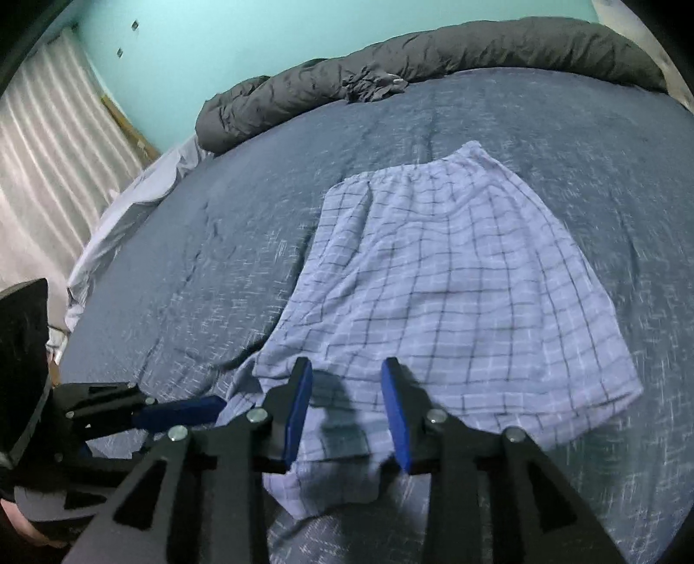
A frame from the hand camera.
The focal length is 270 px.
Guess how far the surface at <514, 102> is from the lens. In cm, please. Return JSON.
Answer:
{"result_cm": 29.8}
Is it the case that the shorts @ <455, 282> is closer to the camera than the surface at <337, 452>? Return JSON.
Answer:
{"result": false}
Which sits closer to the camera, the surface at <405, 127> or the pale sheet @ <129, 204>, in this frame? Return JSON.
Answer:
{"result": "surface at <405, 127>"}
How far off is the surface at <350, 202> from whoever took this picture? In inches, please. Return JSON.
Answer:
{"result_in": 8.3}
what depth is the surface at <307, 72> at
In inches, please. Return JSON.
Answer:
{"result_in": 24.6}
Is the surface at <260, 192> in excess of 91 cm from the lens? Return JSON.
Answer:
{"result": false}
